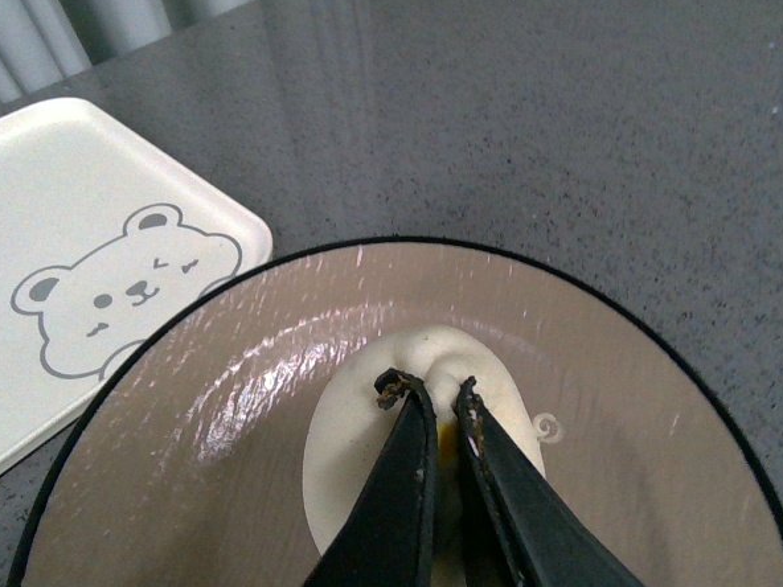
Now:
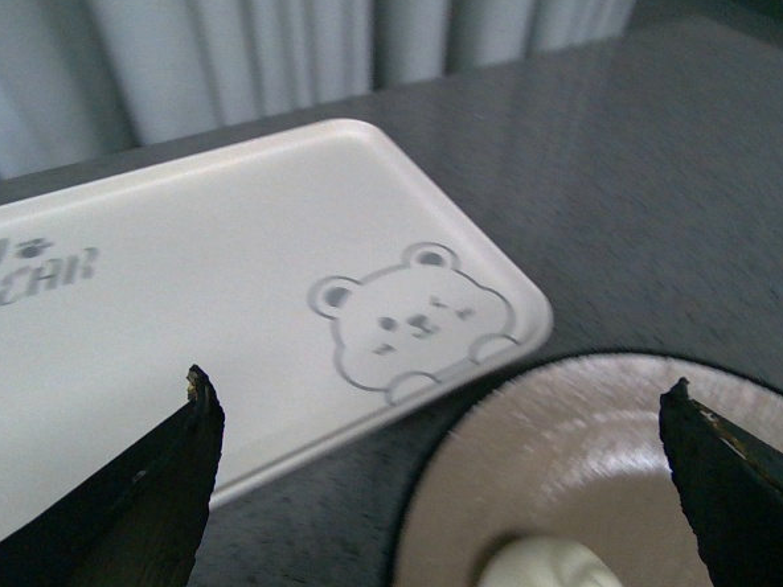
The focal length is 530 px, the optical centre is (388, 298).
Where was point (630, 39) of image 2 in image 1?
out of view
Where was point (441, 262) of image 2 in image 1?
[164, 221]
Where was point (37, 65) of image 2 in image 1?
out of view
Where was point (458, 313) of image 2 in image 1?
[182, 268]
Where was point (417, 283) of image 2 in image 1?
[137, 250]
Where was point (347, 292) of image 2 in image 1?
[56, 281]
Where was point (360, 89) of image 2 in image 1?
[76, 67]
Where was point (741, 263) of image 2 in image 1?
[477, 141]
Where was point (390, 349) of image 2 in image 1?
[104, 327]
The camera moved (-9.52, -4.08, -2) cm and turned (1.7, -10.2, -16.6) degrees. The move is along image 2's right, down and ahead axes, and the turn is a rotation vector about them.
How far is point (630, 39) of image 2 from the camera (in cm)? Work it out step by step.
Same point in image 1: out of view, so can't triangulate
Depth ≈ 62.6 cm
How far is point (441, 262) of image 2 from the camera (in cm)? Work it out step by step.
Same point in image 1: (164, 221)
Lens distortion: small
Corrected for the turn = (164, 221) rotated by (-1.7, 10.2, 16.6) degrees = (295, 196)
Parallax in x = 295 - 441 = -146 px
Pixels from centre = 295 - 388 = -93 px
Depth = (focal length × move right - pixels from centre × move ahead) / parallax = (530 × (-9.52) - (-93) × (-2)) / (-146) = (-5045.6 - 186) / (-146) = -5231.6 / (-146) = 35.8 cm
